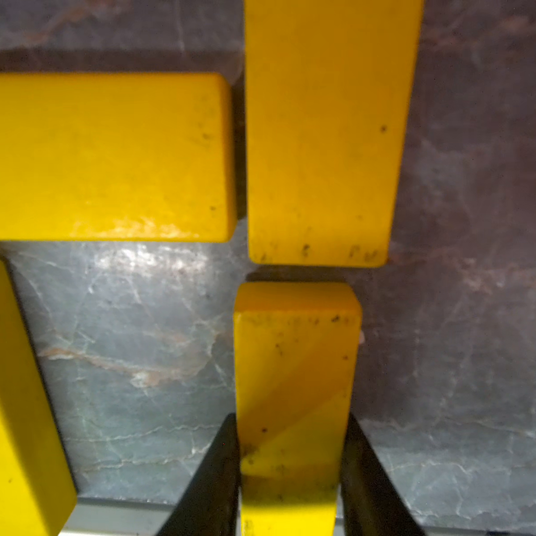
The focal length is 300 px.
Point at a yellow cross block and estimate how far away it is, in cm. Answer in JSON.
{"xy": [295, 320], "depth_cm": 7.2}
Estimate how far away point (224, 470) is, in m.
0.07
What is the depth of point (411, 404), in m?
0.10
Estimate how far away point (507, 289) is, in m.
0.08
